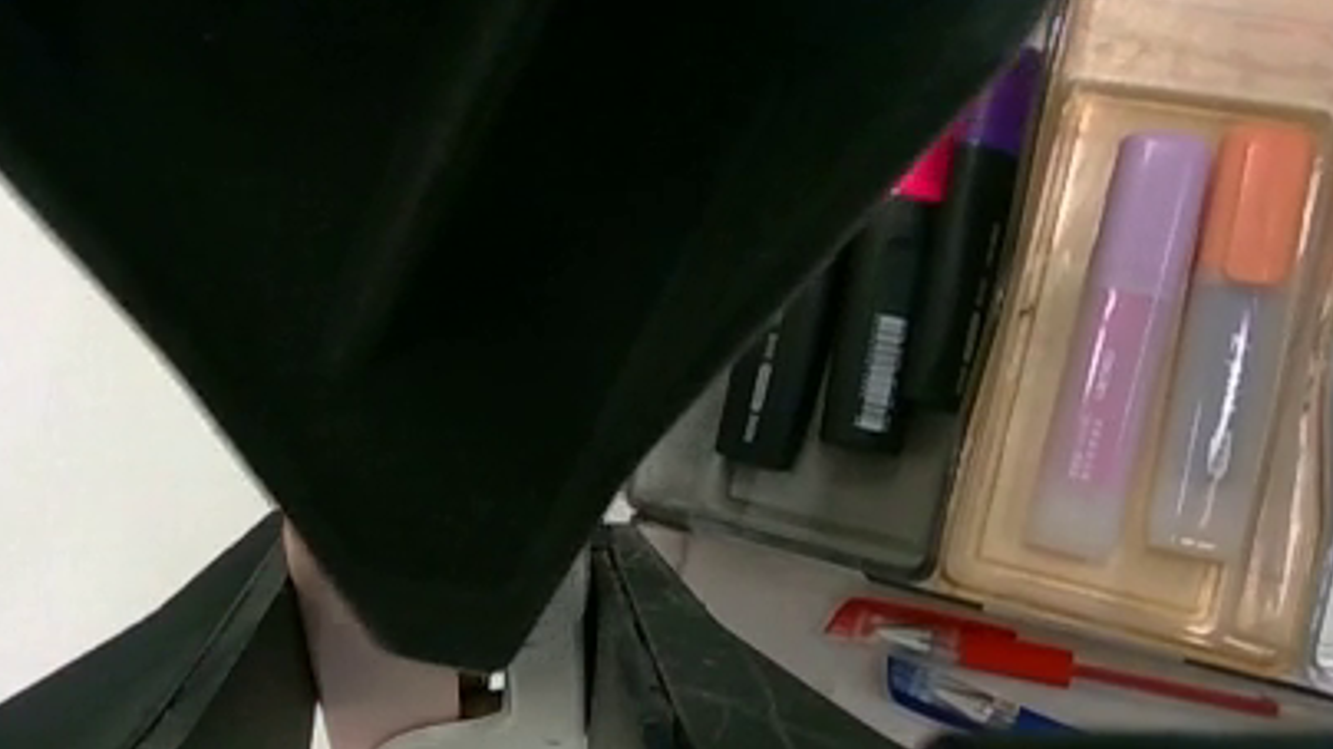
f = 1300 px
the purple highlighter at column 1163, row 169 major axis length: 12 centimetres
measured depth of the purple highlighter at column 1163, row 169: 35 centimetres
